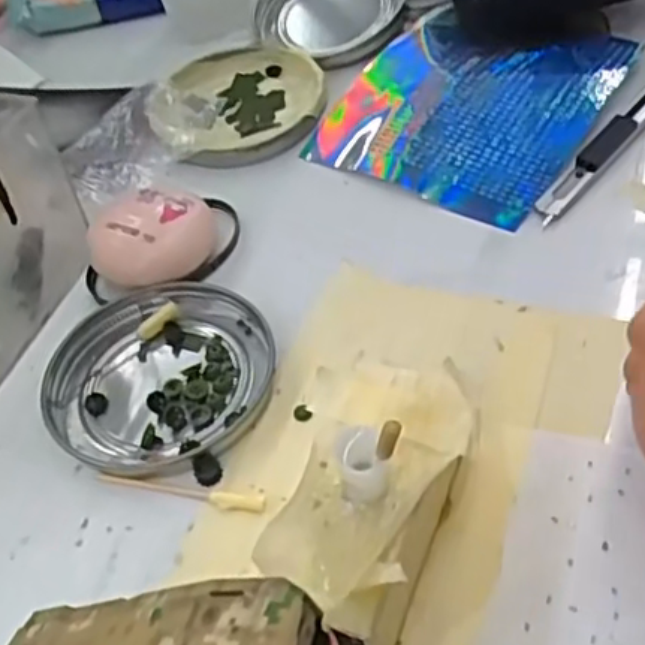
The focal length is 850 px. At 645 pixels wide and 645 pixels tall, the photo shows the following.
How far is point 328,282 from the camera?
0.33 meters

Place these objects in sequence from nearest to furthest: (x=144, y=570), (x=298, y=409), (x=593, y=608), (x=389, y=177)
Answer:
(x=593, y=608)
(x=144, y=570)
(x=298, y=409)
(x=389, y=177)

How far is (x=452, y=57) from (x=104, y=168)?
0.541ft

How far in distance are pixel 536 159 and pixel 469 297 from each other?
0.255ft

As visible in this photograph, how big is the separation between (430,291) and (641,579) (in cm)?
12.6

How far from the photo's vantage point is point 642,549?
23.6 cm

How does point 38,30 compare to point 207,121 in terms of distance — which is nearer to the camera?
point 207,121

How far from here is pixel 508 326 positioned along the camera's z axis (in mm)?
297

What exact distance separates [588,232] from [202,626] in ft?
0.76

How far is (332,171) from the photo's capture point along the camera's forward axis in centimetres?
36.6

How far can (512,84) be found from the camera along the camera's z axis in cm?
37.1

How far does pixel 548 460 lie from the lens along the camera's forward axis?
25.8 centimetres

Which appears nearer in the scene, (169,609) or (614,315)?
(169,609)

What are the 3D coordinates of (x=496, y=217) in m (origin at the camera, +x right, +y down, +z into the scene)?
(0.068, -0.041, 0.334)

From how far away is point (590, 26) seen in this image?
0.40 metres

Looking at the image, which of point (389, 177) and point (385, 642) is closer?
point (385, 642)

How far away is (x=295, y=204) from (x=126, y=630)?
0.760 ft

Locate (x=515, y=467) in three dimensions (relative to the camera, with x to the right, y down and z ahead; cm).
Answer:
(5.9, 4.4, 25.8)

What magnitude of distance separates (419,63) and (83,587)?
0.881 feet

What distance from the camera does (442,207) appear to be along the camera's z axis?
341 mm

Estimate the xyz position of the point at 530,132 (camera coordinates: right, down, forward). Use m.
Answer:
(0.087, -0.079, 0.355)

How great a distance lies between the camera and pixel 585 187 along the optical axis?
33.3 cm

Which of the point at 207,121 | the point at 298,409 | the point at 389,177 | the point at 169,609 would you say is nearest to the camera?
the point at 169,609
